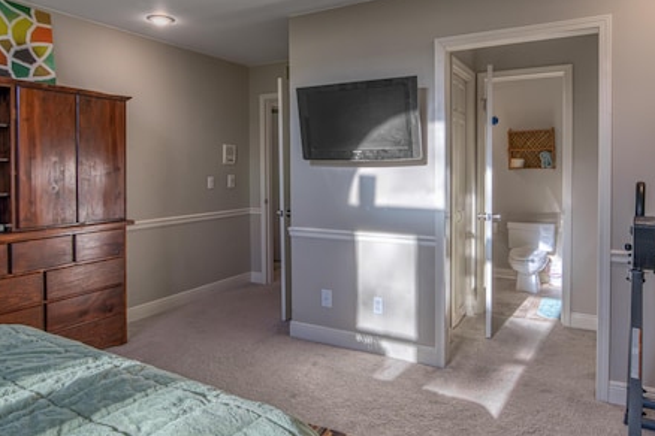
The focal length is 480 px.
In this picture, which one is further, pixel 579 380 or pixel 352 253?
pixel 352 253

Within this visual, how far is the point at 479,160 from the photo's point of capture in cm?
422

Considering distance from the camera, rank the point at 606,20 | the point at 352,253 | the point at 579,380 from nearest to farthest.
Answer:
the point at 606,20 → the point at 579,380 → the point at 352,253

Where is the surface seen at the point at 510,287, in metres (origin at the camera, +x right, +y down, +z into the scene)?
(1.98, 0.74, 5.17)

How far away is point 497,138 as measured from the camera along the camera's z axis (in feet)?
18.1

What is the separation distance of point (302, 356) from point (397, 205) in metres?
1.24

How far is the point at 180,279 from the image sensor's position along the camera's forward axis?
4.63m

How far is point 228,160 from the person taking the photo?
16.6ft

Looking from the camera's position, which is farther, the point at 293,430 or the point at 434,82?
the point at 434,82

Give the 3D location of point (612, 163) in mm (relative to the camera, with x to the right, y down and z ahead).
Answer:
(1545, -299, 2541)

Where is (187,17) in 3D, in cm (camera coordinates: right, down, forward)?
(-108, -155, 357)

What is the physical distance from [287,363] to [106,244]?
1.57 m

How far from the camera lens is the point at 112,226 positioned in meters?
3.50

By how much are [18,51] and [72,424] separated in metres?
3.07

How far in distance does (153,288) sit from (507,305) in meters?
3.30

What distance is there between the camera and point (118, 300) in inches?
142

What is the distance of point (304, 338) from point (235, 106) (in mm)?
2700

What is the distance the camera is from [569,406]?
2646 millimetres

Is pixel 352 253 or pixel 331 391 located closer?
pixel 331 391

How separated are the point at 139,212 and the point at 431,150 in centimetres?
261

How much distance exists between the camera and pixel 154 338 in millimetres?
3744

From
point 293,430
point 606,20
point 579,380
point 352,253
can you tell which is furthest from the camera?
point 352,253

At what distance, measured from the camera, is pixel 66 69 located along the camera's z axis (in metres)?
3.59
